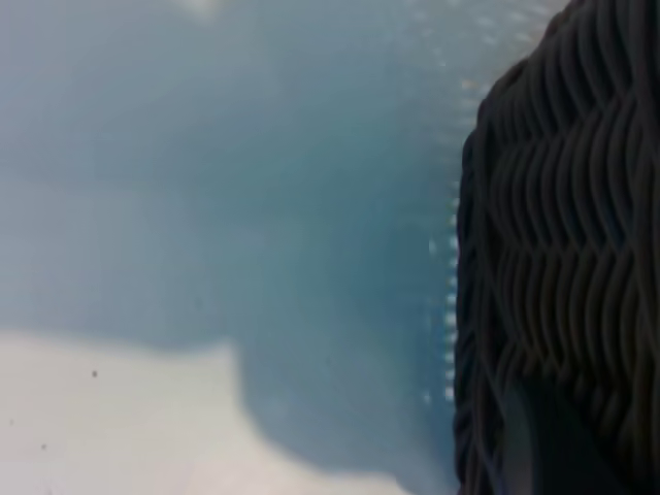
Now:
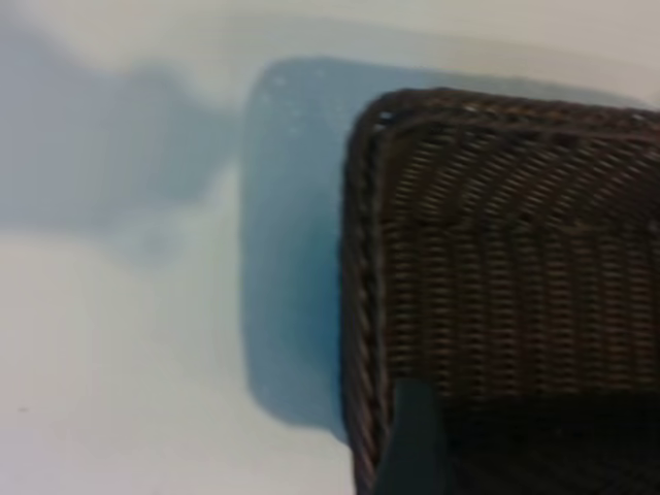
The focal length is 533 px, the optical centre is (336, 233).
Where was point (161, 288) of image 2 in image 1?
[98, 266]
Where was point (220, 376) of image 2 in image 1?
[222, 428]
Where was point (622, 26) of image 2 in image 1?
out of view
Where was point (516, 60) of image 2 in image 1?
out of view
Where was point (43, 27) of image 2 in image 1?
out of view
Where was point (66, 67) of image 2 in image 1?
out of view
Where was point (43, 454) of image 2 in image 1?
out of view
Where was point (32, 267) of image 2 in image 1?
out of view
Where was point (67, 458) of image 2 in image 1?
out of view
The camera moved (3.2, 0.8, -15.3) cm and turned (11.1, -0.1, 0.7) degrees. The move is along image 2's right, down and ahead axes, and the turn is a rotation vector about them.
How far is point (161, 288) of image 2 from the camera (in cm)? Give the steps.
Match in image 1: (98, 266)
Lens distortion: small
Without the rotation = (98, 266) rotated by (-11.1, 0.1, -0.7) degrees = (93, 375)
Disparity in y = 375 - 288 = 87 px
Pixels from centre = 375 - 233 = 142 px
Depth = (focal length * move down - pixels from centre * move ahead) / disparity = (533 * 0.8 - 142 * (-15.3)) / 87 = (426.4 - (-2172.6)) / 87 = 2599 / 87 = 29.9 cm
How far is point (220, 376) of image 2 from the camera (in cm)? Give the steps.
Match in image 1: (222, 428)
Lens distortion: small
Without the rotation = (222, 428) rotated by (-11.1, 0.1, -0.7) degrees = (215, 557)
Disparity in y = 557 - 376 = 181 px
Pixels from centre = 557 - 233 = 324 px
Depth = (focal length * move down - pixels from centre * move ahead) / disparity = (533 * 0.8 - 324 * (-15.3)) / 181 = (426.4 - (-4957.2)) / 181 = 5383.6 / 181 = 29.7 cm
